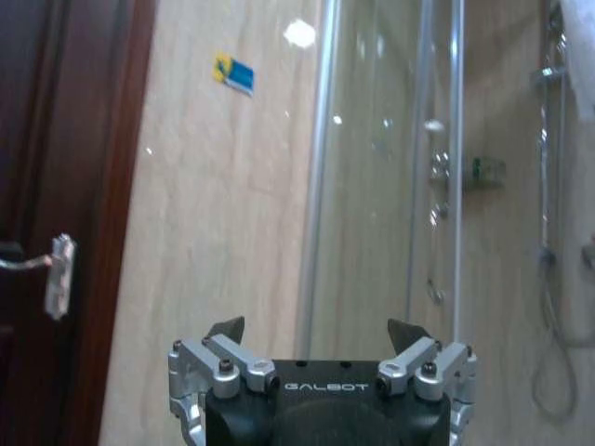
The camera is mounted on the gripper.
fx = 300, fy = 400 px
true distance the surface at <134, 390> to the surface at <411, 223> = 71.8 cm
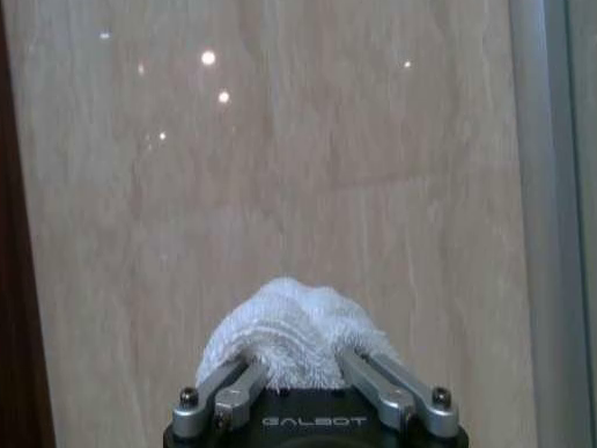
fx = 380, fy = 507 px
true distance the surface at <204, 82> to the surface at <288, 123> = 8.9 cm
